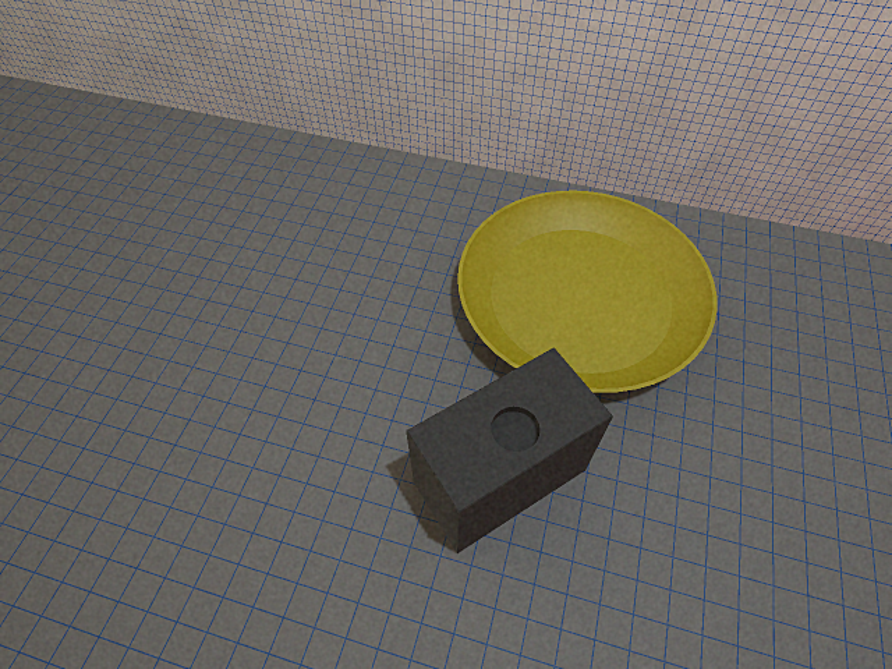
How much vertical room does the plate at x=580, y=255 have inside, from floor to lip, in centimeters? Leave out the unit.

1.5

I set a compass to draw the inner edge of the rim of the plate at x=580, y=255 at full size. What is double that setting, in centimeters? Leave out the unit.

14.3

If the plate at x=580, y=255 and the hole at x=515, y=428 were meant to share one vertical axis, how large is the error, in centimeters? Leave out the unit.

12.4

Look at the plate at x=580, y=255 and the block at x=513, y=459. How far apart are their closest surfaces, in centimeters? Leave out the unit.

0.6

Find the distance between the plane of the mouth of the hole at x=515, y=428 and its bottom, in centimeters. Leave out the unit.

0.5

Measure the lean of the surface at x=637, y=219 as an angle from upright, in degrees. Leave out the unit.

47

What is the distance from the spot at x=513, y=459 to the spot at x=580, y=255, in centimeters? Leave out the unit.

17.7

